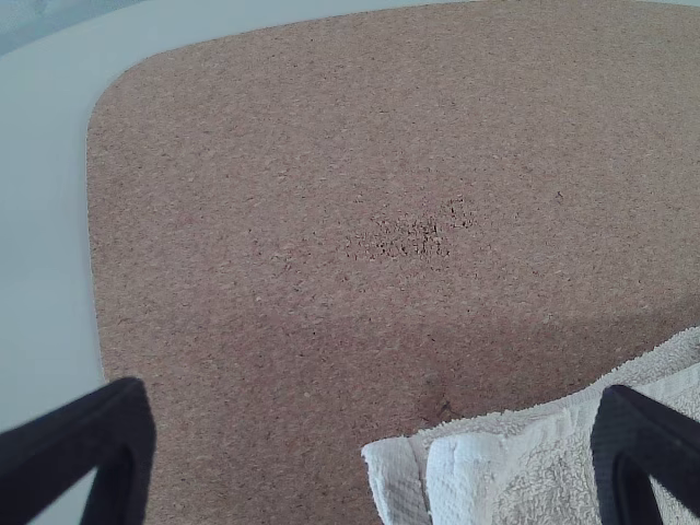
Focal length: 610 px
How far is pixel (633,96) located from pixel (181,311)?
[A] 22.9 centimeters [B] 13.5 centimeters
A
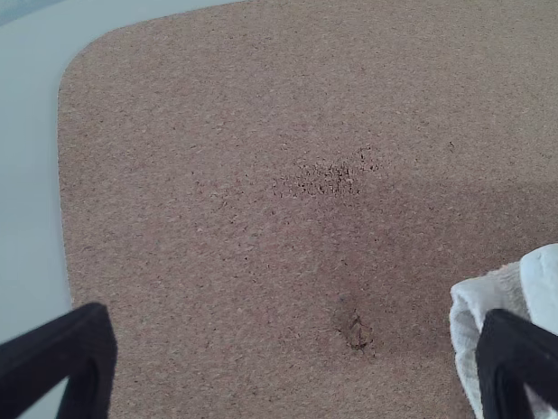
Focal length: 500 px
How far is pixel (129,189) located from pixel (199,116)?
[A] 4.9 centimeters [B] 2.3 centimeters
A
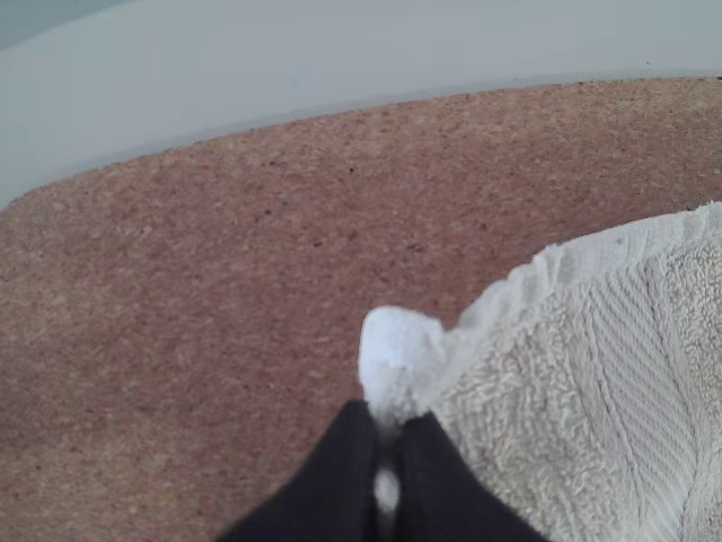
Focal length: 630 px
How far is pixel (107,219) located from pixel (375,172)?
[A] 2.8 centimeters [B] 5.9 centimeters
B
